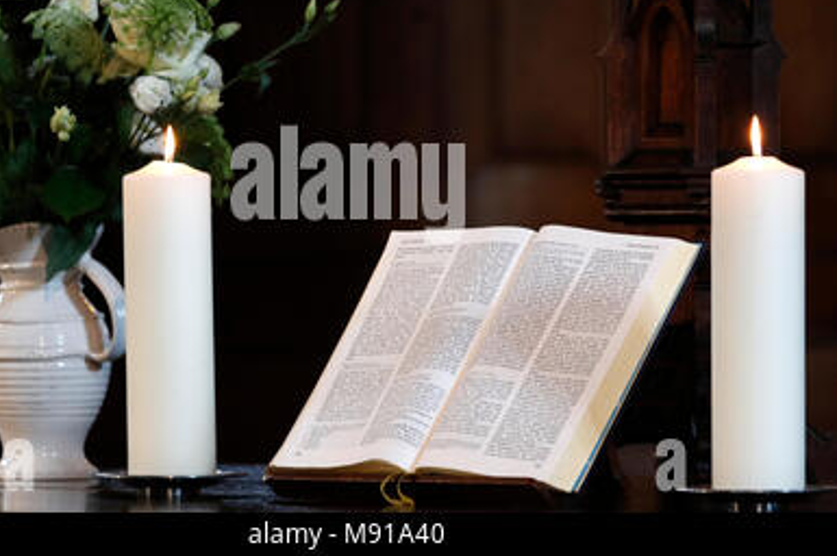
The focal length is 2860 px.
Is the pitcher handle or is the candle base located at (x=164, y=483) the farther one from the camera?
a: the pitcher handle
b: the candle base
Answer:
a: the pitcher handle
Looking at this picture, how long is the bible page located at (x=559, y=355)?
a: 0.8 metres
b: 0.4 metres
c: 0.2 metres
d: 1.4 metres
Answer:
c: 0.2 metres
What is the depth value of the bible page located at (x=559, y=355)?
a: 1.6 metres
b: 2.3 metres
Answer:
b: 2.3 metres
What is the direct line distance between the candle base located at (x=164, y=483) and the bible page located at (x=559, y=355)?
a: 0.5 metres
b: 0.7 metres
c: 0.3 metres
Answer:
c: 0.3 metres
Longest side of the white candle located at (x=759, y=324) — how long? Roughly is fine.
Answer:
0.3 metres
